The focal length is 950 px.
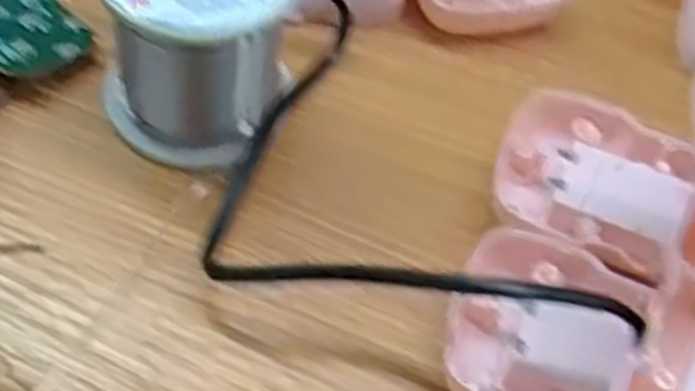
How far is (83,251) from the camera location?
0.284 metres

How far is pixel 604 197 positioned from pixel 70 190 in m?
0.164

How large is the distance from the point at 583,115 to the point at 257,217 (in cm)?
11.0

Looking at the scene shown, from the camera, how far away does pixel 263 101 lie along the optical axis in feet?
1.006

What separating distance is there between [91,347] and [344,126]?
110mm

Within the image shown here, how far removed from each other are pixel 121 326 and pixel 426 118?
0.409 ft

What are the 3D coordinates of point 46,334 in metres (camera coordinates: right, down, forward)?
(-0.086, 0.040, 0.267)

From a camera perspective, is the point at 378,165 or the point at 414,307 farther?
the point at 378,165

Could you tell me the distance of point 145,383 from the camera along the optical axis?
0.263 meters

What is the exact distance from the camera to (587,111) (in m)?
0.318

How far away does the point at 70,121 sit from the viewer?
1.014ft

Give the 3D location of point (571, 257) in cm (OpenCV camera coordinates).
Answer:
(6.2, 1.7, 28.4)

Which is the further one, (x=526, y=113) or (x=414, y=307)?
(x=526, y=113)

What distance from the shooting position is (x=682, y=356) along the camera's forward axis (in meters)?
0.229

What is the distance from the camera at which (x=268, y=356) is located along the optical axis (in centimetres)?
27.2

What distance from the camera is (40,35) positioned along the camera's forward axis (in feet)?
1.044

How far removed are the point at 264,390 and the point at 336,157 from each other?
8.1 centimetres

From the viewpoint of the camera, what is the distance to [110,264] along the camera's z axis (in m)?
0.282

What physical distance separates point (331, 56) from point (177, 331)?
4.50 inches

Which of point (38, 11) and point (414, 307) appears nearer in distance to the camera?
point (414, 307)

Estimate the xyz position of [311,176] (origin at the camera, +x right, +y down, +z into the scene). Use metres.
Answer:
(-0.012, -0.006, 0.304)
